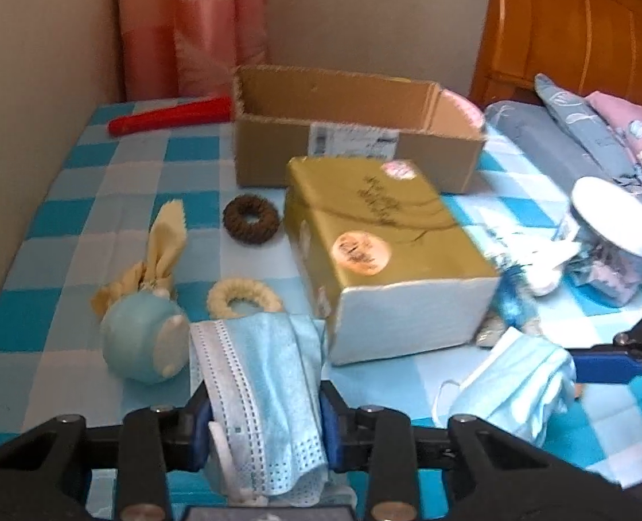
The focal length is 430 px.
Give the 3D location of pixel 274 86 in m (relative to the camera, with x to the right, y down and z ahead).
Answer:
(-0.046, -0.187, 0.429)

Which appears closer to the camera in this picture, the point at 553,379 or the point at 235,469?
the point at 235,469

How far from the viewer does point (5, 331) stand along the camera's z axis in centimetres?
21.6

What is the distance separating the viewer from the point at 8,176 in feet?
0.846

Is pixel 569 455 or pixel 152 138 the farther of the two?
pixel 152 138

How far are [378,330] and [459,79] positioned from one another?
51.27 inches

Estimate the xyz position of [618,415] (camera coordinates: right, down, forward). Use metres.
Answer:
(0.207, 0.098, 0.224)

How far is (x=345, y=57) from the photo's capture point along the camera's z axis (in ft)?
3.826

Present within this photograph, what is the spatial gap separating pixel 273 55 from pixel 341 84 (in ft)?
2.628

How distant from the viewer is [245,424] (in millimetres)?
118

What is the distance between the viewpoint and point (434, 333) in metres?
0.238

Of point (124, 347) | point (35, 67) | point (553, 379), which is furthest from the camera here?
point (35, 67)

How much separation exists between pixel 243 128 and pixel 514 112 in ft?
3.232

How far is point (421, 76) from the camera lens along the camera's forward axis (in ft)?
4.098

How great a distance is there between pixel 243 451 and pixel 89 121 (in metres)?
0.492

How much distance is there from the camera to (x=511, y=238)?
30.8 cm

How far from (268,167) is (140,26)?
417 millimetres

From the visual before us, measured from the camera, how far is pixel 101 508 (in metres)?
0.148

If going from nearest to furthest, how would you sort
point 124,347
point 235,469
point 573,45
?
point 235,469 < point 124,347 < point 573,45

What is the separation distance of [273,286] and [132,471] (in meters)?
0.213

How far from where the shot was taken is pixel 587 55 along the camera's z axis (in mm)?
1062

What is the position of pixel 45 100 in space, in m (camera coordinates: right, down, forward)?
(-0.253, -0.158, 0.320)

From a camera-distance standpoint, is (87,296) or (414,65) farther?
(414,65)
